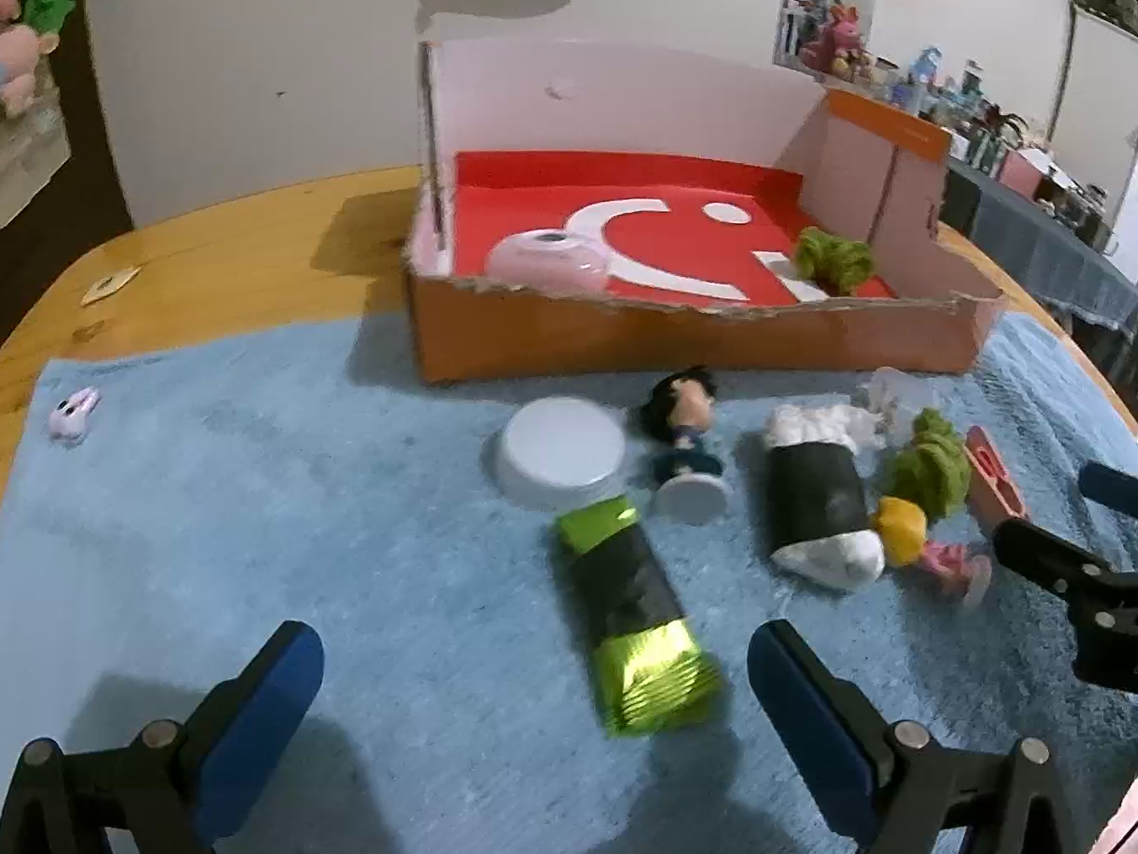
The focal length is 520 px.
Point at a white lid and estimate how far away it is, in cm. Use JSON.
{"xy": [563, 449], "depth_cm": 14.9}
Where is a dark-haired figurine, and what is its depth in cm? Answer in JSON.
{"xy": [680, 411], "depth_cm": 15.5}
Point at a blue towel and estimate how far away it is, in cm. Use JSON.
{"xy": [451, 821], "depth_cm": 9.5}
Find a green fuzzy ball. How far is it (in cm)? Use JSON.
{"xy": [838, 263], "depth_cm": 21.8}
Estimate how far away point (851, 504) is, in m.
0.13
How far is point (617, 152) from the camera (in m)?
0.29
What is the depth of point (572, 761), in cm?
10.5
